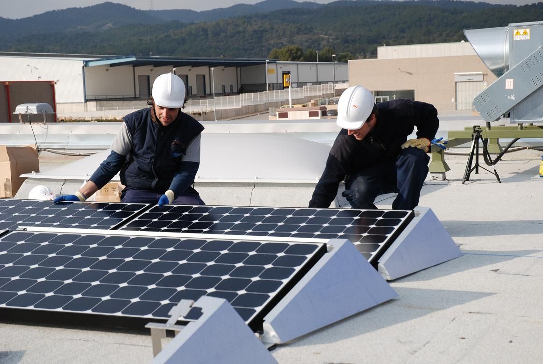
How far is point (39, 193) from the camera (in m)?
8.20
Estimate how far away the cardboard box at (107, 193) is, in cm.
818.8
